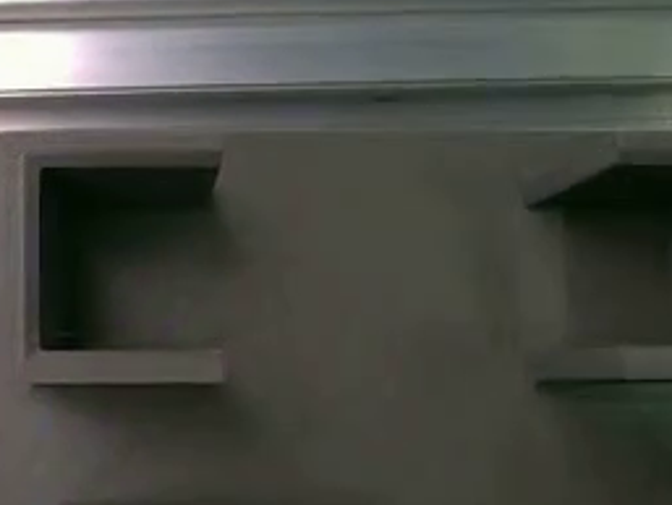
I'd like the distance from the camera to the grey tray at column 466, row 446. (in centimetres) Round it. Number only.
20

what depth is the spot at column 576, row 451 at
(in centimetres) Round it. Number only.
20

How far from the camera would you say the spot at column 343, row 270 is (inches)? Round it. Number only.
8

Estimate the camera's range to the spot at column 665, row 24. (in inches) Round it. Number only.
9

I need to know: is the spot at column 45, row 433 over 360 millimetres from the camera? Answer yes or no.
no

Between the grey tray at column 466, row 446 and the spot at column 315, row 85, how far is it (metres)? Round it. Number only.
0.08

